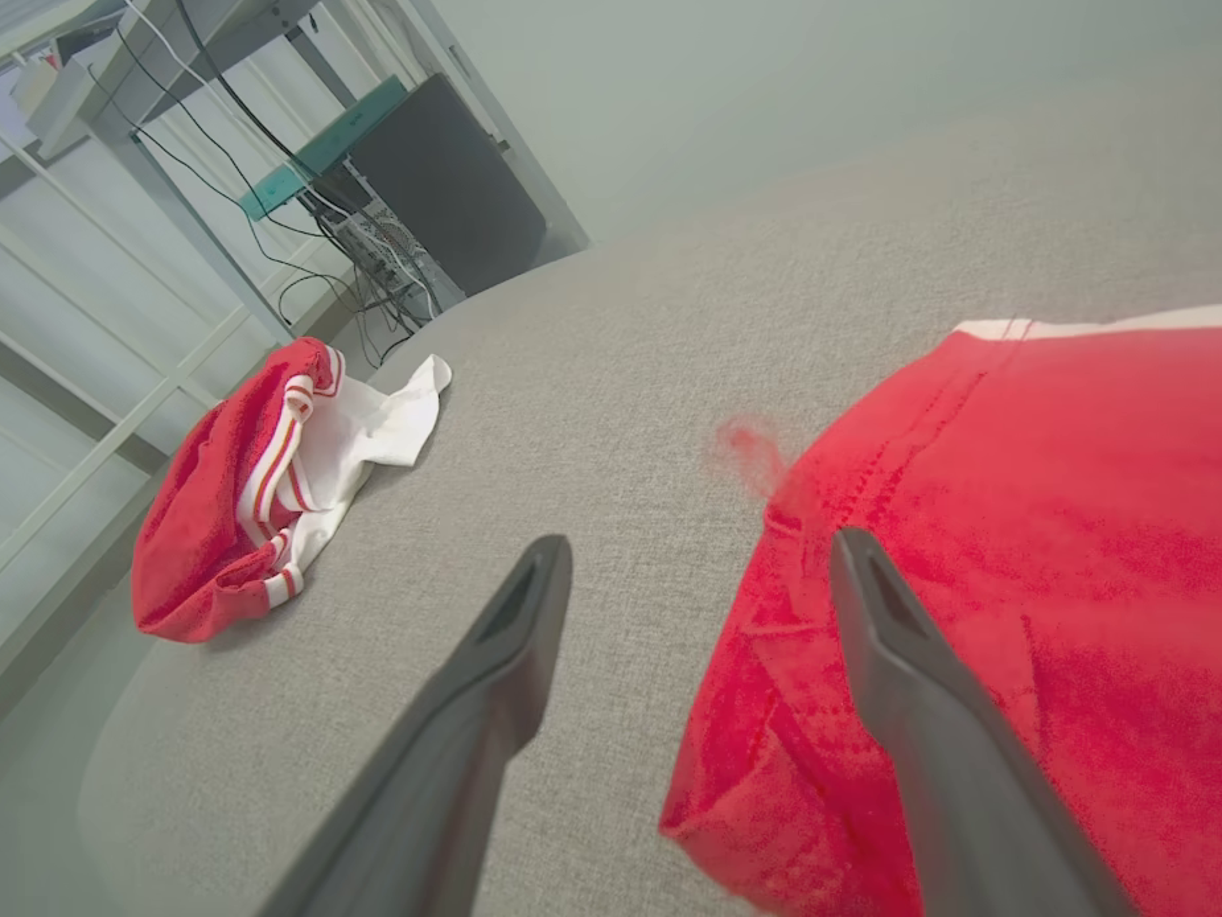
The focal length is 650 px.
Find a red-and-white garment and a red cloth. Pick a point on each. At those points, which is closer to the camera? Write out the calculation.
Red-and-white garment: at (274, 459), depth: about 34.9 cm
Red cloth: at (1201, 518), depth: about 10.4 cm
Compare the depths: 10.4 < 34.9
Closer: red cloth
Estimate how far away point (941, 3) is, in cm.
52.7
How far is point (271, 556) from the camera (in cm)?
33.4
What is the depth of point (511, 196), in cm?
177.1
